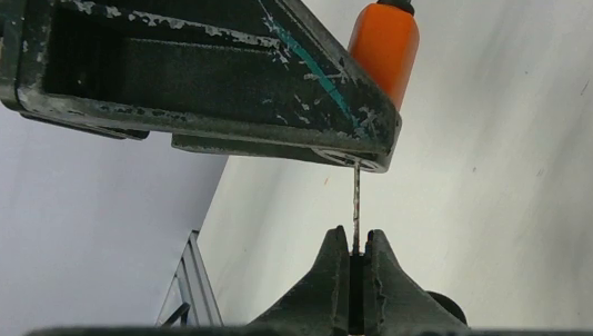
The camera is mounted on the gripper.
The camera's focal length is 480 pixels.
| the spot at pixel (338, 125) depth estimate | 4.7 in |
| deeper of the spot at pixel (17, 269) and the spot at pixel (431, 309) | The spot at pixel (17, 269) |
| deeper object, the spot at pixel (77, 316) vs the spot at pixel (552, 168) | The spot at pixel (77, 316) |
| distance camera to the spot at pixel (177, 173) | 27.8 in |
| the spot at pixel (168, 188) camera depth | 27.9 in |
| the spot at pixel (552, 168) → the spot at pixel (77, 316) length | 27.9 in |
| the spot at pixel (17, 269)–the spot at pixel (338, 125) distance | 27.2 in |
